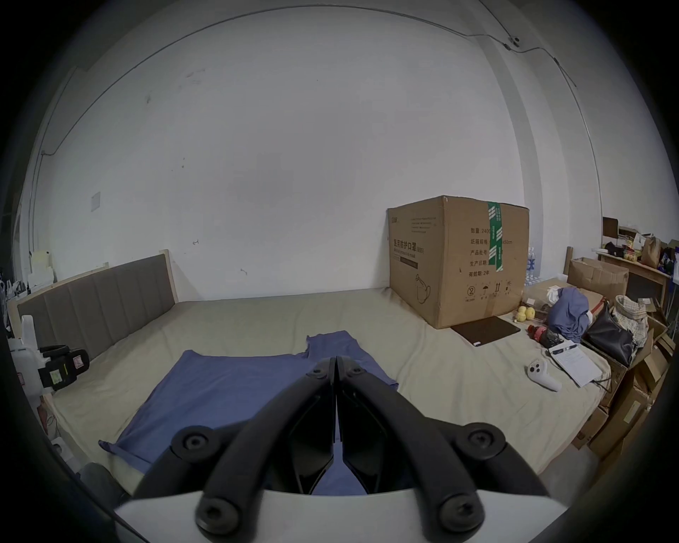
What's the additional depth of the point at (298, 338) compared with the point at (248, 388) (m)? Just the number.
0.261
Which is closer to the camera if you compare the point at (416, 396) and the point at (247, 284)?
point at (416, 396)
What is the true 3D distance from the point at (247, 284) to the point at (298, 338) (m)? Just the number.
0.671
Give me the depth of the point at (352, 135). [m] Just the number.
1.053
how far is the point at (352, 135) from the point at (272, 160) in real life
[m] Just the number.
0.509
